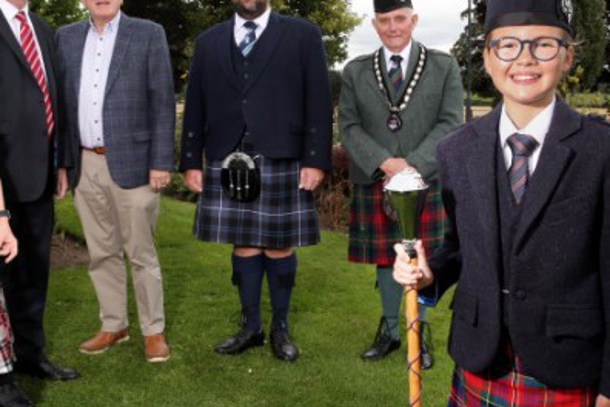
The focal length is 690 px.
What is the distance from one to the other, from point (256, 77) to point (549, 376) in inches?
112

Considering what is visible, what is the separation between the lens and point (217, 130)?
439cm

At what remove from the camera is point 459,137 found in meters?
2.10

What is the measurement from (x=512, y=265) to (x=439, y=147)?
0.44 meters

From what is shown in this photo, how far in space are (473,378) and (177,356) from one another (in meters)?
2.89

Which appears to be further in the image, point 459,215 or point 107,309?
point 107,309

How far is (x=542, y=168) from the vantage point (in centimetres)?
186

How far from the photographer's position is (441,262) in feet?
7.31

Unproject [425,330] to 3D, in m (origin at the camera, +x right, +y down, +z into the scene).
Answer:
(0.83, 0.87, 4.78)

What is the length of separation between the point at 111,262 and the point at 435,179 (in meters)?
2.19

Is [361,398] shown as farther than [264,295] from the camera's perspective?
No

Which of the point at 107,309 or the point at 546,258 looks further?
the point at 107,309

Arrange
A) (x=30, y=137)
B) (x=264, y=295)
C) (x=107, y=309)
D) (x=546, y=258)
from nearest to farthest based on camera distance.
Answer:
(x=546, y=258) → (x=30, y=137) → (x=107, y=309) → (x=264, y=295)

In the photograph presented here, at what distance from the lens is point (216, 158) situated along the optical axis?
443 centimetres

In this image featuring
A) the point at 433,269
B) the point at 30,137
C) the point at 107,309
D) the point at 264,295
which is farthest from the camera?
the point at 264,295

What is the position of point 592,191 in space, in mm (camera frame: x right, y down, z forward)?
(754, -31, 1836)

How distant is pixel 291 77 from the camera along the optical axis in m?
4.30

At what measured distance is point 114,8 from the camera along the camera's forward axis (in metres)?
4.17

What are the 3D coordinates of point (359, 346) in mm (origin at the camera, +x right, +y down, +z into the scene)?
(380, 995, 4843)

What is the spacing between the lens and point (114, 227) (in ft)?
14.7

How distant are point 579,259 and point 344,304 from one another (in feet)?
13.1

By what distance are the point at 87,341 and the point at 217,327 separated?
37.8 inches

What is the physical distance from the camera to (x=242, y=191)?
4.30 meters
